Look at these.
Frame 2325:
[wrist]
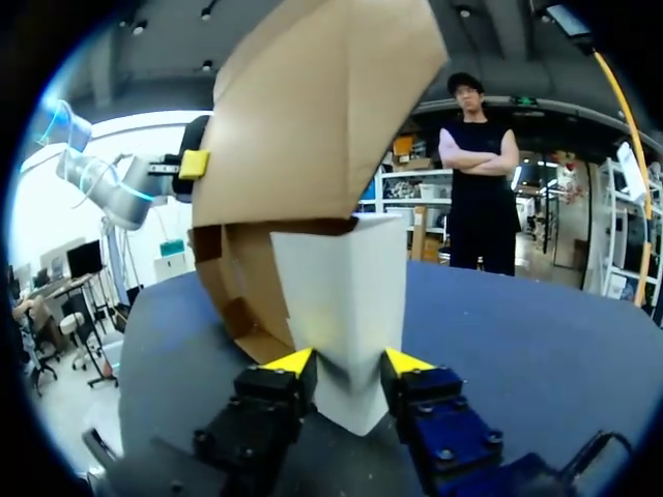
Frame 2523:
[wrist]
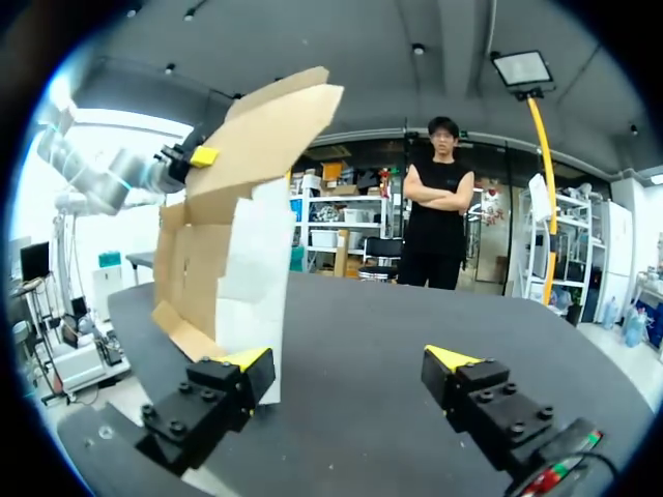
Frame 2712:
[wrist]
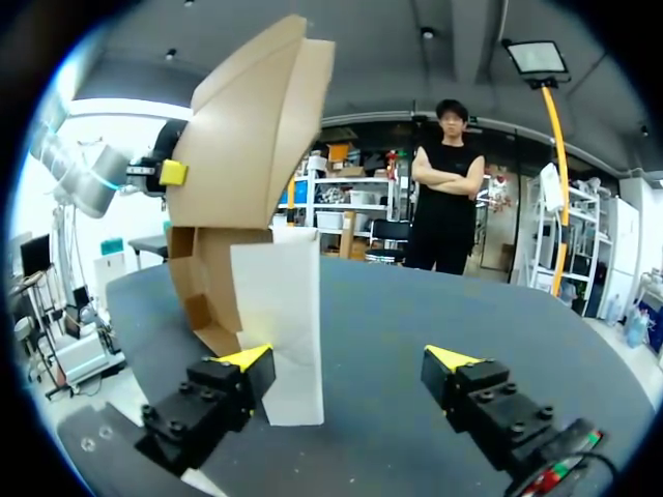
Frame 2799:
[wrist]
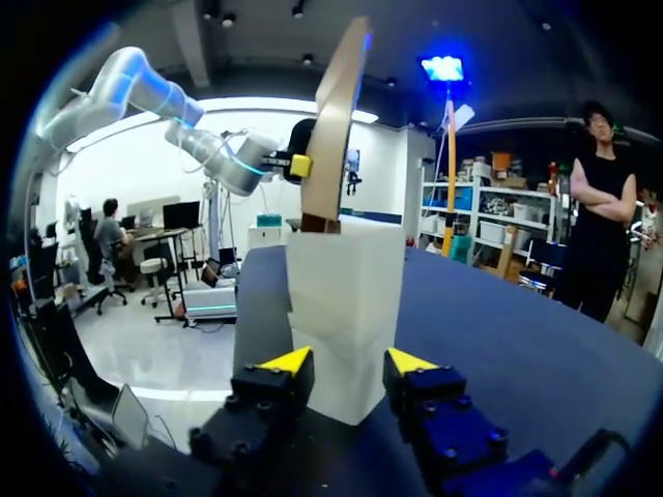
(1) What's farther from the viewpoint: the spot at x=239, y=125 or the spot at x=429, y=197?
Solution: The farther one is the spot at x=429, y=197.
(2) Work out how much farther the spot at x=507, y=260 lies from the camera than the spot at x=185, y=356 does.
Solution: It's 37.3 inches farther away.
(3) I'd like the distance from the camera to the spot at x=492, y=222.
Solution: 96.6 inches, roughly.
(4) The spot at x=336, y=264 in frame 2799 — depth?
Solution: Roughly 4.0 inches.
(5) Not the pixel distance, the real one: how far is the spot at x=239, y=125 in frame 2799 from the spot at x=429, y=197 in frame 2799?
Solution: The distance is about 132.8 inches.
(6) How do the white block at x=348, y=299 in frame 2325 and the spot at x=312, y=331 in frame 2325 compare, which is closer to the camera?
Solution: That's the white block at x=348, y=299 in frame 2325.
